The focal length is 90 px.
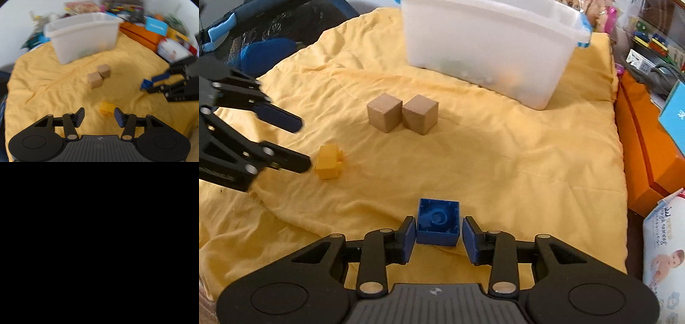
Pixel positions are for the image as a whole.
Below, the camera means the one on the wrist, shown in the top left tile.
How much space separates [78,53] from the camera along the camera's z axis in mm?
305

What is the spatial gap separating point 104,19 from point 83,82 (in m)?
0.319

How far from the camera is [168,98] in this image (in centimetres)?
13.4

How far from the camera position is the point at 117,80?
9.93 inches

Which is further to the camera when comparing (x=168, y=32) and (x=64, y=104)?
(x=168, y=32)

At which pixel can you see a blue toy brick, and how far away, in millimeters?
(146, 84), 214 millimeters

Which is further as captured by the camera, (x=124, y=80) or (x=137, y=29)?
(x=137, y=29)

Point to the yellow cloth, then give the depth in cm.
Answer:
(49, 87), 23.4 cm

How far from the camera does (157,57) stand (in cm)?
31.1

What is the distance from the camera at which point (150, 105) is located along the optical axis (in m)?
0.194

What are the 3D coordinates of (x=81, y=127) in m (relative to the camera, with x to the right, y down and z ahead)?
(-0.037, 0.079, 0.177)

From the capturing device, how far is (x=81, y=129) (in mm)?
173

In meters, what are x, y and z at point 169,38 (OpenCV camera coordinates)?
(0.344, -0.247, 0.307)

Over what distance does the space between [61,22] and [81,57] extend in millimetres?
193

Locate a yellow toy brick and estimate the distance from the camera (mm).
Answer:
(107,109), 185 mm

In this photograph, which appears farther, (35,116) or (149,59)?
(149,59)

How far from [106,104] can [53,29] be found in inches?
14.41

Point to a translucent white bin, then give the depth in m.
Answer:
(80,37), 0.256 m

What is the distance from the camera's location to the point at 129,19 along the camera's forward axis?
1.231 feet

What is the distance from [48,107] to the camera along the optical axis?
0.201 metres

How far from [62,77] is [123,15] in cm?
47.6
